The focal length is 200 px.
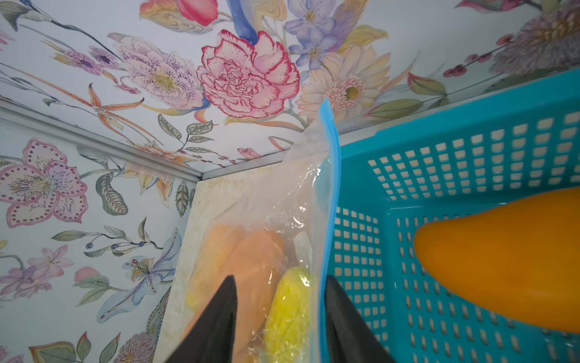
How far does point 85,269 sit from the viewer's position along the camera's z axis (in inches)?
18.20

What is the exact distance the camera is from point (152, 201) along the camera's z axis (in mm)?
575

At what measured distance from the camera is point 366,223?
22.2cm

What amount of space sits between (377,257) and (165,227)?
23.05 inches

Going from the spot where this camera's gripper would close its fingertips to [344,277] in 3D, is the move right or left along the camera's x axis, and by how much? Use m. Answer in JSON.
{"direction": "right", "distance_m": 0.055}

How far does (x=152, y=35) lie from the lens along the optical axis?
0.735 ft

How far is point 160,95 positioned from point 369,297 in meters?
0.370

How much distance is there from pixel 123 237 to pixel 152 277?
128 millimetres

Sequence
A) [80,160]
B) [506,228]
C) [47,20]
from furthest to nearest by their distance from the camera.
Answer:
1. [80,160]
2. [47,20]
3. [506,228]

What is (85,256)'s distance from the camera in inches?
18.32

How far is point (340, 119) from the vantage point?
0.308 metres

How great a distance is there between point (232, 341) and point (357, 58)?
0.249 metres

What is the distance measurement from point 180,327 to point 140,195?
0.325 m

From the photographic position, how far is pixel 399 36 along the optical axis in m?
0.195

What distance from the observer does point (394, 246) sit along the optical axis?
0.738 ft

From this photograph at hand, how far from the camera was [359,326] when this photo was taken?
0.064 meters

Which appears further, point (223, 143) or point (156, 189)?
point (156, 189)

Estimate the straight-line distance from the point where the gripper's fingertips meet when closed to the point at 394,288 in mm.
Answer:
178

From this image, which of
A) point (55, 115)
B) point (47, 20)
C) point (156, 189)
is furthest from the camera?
point (156, 189)

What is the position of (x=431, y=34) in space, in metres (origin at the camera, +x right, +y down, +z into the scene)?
(0.139, -0.122, 0.189)

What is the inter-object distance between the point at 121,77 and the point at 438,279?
437mm

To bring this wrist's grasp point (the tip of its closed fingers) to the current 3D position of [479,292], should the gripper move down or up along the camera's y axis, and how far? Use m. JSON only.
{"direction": "down", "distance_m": 0.030}

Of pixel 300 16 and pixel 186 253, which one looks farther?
pixel 186 253

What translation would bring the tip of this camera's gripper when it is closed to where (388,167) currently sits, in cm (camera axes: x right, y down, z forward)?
(9.5, -5.6, 9.0)

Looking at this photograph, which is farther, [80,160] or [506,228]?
[80,160]

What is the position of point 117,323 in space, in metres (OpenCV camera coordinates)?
(-0.405, 0.340, 0.494)

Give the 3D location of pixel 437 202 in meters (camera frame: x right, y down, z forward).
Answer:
(0.160, 0.027, 0.210)
